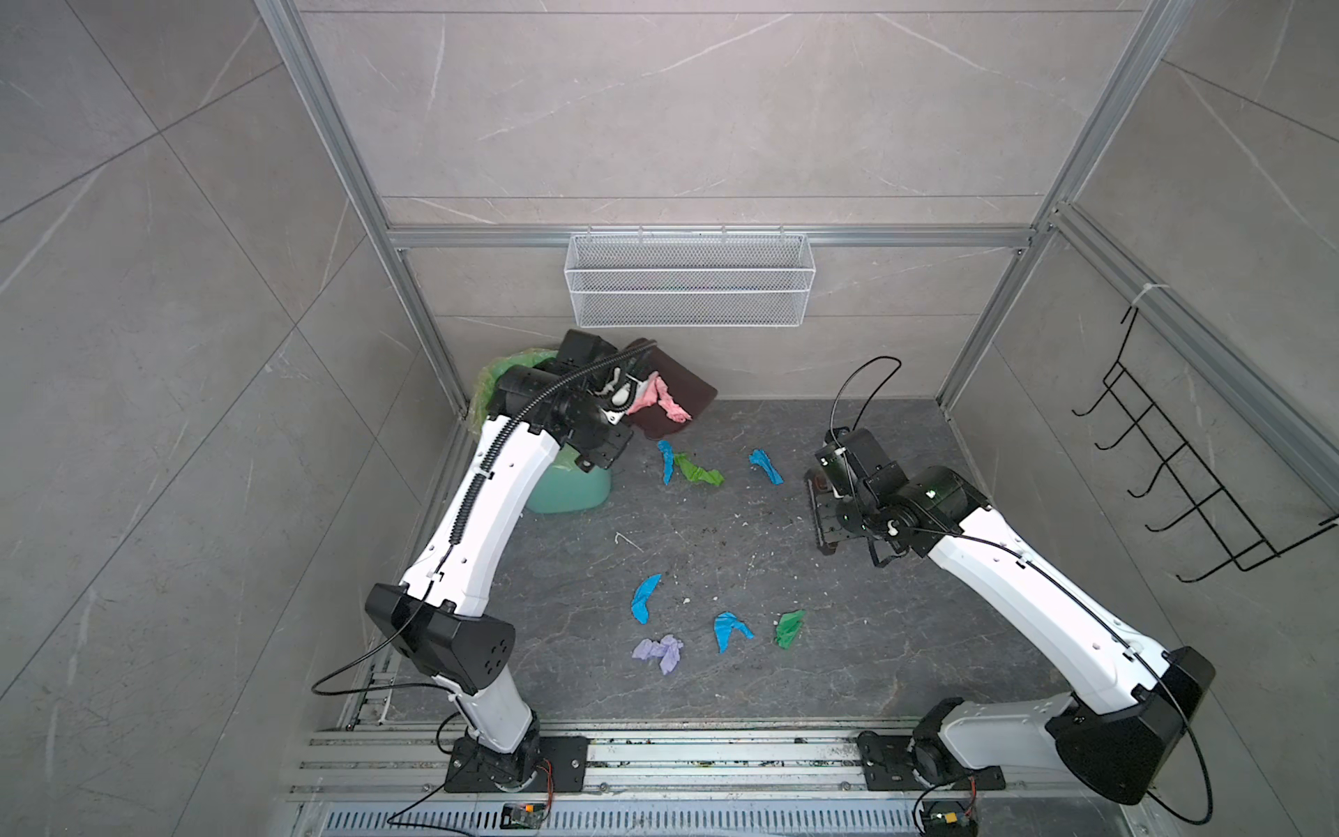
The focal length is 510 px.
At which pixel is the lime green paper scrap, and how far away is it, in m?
(710, 476), 1.069 m
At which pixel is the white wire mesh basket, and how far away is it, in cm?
(611, 281), 91.3 cm
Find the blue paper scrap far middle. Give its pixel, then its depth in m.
(759, 457), 1.107 m
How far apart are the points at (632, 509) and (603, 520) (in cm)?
6.2
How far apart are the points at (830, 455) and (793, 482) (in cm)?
51.7
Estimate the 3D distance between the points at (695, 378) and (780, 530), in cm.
37.0
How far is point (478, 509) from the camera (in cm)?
46.0
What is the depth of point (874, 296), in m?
1.050
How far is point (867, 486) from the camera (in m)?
0.548
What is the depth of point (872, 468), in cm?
55.6
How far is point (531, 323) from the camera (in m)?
1.092
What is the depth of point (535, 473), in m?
0.495
